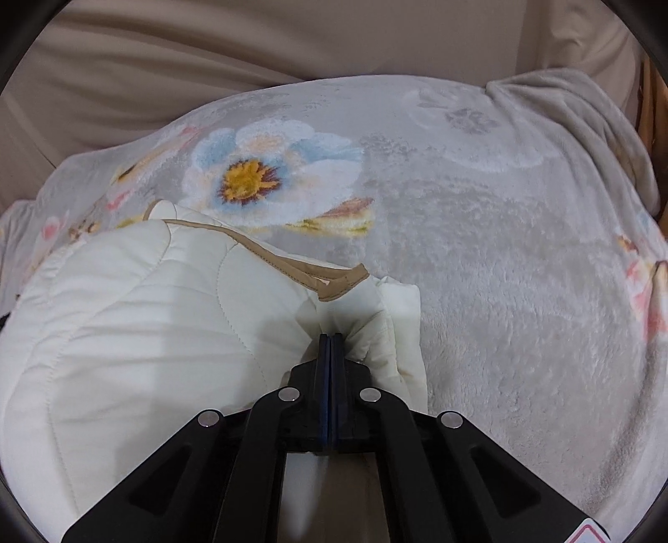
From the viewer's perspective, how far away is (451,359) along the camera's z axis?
11.7 cm

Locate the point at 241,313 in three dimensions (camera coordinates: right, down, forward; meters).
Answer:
(-0.053, 0.018, 0.138)

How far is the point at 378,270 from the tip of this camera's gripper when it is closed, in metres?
0.054

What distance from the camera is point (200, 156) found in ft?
0.712

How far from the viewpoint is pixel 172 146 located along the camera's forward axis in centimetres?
24.1

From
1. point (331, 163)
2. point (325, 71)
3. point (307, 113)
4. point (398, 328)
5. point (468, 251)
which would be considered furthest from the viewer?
point (325, 71)

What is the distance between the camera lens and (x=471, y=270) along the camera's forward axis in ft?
0.470

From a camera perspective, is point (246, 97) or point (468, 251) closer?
point (468, 251)

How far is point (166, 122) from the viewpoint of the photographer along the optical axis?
317mm

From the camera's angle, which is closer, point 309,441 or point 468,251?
point 309,441

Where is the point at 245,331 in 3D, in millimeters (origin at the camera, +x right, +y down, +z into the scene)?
(-49, 28, 134)

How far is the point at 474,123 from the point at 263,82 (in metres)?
0.306

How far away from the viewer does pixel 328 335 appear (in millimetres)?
127

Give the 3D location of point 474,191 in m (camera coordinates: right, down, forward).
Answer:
(0.111, -0.071, 0.175)

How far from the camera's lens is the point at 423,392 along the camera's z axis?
10.2cm

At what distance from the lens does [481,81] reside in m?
0.275

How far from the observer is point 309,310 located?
0.133m

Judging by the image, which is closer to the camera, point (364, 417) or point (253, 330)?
point (364, 417)

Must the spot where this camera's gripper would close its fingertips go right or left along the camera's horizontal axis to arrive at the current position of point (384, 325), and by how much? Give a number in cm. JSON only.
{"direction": "right", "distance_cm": 2.1}

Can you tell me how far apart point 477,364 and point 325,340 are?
0.079m

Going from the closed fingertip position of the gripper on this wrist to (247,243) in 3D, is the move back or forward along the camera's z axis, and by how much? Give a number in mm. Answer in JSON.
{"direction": "forward", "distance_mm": 27}

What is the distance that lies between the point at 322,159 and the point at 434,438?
213 millimetres

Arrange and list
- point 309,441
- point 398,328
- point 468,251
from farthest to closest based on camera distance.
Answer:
point 468,251 > point 398,328 > point 309,441

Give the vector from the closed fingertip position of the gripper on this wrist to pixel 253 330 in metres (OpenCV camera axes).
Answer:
(-0.046, -0.010, 0.004)

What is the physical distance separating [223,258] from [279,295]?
48 millimetres

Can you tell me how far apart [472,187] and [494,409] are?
0.163 m

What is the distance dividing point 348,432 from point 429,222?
143 mm
